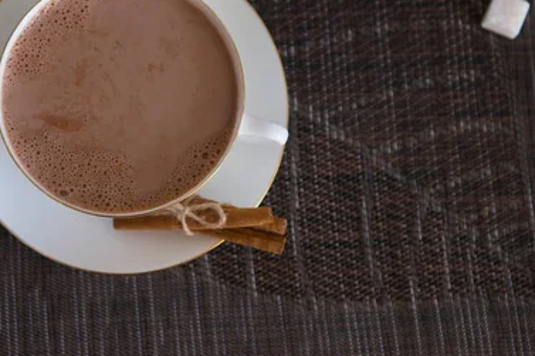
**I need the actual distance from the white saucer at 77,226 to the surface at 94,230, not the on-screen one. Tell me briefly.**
Somewhere around 0.8 centimeters.

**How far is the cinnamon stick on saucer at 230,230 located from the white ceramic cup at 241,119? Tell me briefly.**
About 5.8 centimeters.

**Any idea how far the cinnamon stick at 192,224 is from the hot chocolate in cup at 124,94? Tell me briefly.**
Close to 6.8 centimeters.

